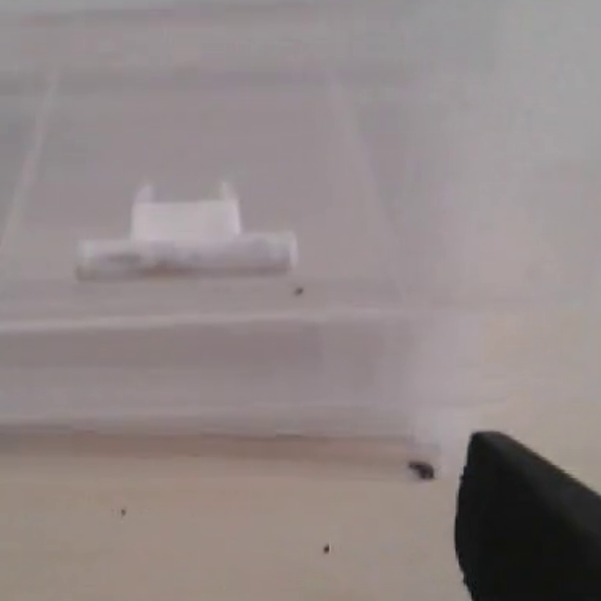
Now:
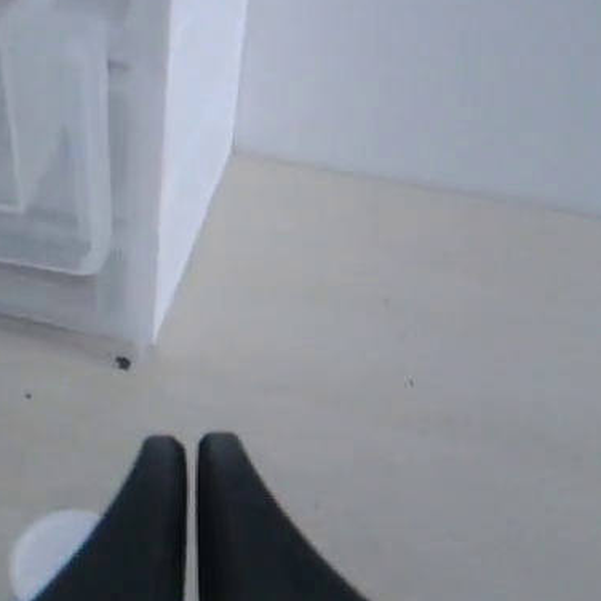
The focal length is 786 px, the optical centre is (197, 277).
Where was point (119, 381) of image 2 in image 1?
[427, 498]
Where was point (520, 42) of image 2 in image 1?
out of view
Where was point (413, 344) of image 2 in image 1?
out of view
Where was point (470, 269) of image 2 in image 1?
out of view
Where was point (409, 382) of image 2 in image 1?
out of view
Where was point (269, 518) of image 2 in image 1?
on the gripper
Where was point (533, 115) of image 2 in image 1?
out of view
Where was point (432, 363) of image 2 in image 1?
out of view
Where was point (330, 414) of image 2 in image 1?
out of view
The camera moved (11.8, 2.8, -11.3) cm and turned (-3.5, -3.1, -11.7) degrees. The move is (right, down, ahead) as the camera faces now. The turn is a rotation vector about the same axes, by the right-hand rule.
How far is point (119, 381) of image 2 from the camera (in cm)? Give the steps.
In image 1: (427, 498)
Lens distortion: small
Without the rotation = (427, 498) rotated by (3.5, 3.1, 11.7) degrees = (424, 496)
Disparity in x = 424 - 119 = 305 px
Pixels from centre = 424 - 197 = 227 px
Depth = (focal length * move right - pixels from centre * move ahead) / disparity = (786 * 11.8 - 227 * (-11.3)) / 305 = (9274.8 - (-2565.1)) / 305 = 11839.9 / 305 = 38.8 cm
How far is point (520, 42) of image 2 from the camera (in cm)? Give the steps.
In image 1: out of view, so can't triangulate
Depth: about 50.7 cm
